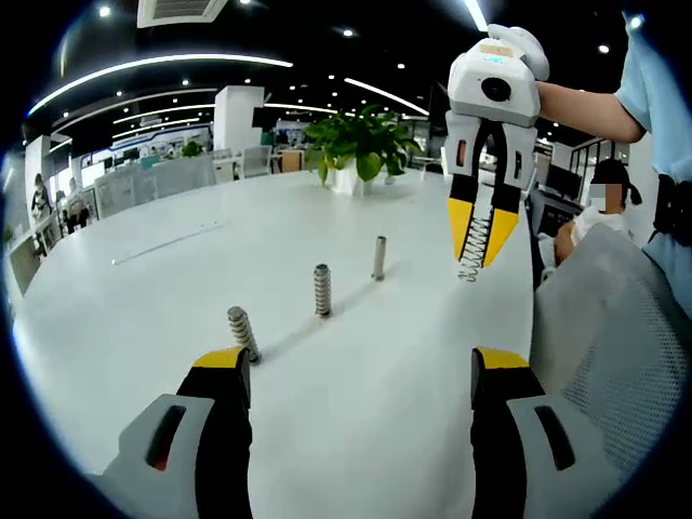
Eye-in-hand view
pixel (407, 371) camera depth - 172 millimeters
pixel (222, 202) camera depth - 607 millimeters
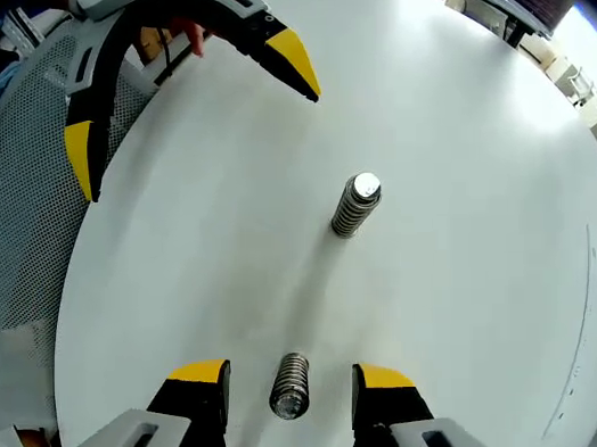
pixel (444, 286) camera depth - 138 millimeters
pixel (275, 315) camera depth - 135 millimeters
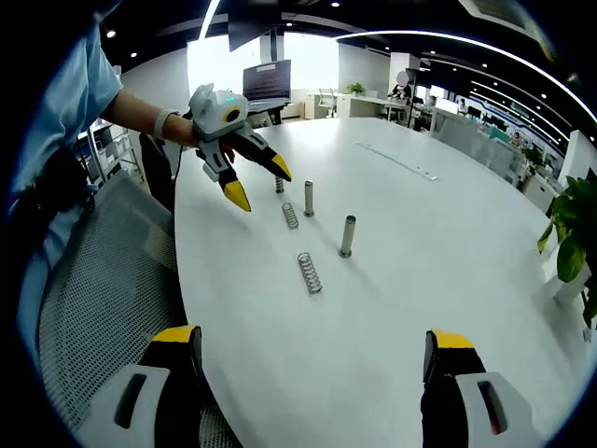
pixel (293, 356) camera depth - 165 millimeters
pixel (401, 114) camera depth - 3162 millimeters
